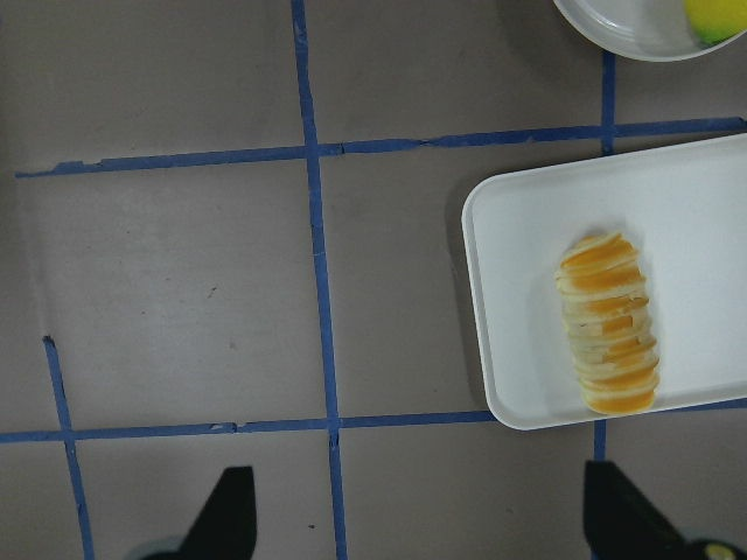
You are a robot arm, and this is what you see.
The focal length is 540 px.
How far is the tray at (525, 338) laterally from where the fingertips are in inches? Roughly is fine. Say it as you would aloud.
five inches right
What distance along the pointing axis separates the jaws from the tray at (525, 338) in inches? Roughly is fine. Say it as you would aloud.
twelve inches
